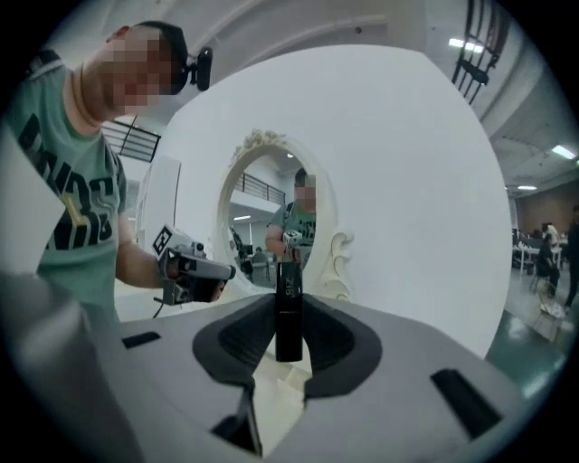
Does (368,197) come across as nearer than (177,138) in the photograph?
Yes

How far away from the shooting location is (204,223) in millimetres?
663

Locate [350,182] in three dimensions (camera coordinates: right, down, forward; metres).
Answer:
(0.164, -0.129, 0.339)

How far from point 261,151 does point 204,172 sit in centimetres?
43.8

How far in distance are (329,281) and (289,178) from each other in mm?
365

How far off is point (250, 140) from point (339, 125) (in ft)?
1.140

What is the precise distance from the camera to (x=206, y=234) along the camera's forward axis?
2.129ft

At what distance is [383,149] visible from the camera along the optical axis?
0.304 m

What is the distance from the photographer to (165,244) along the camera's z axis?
0.672 ft

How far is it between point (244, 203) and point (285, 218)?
0.220m

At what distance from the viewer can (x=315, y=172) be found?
14.78 inches

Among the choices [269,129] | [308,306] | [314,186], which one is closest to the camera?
[308,306]

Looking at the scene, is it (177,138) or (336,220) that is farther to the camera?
(177,138)

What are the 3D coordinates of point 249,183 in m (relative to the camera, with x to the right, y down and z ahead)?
(-0.177, -0.206, 0.572)

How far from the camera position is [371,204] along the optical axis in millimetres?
316

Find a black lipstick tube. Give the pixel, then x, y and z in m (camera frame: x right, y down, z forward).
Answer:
(288, 317), at (-0.001, 0.070, 0.097)

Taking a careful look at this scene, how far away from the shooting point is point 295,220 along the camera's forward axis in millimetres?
467

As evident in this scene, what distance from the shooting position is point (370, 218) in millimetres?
316
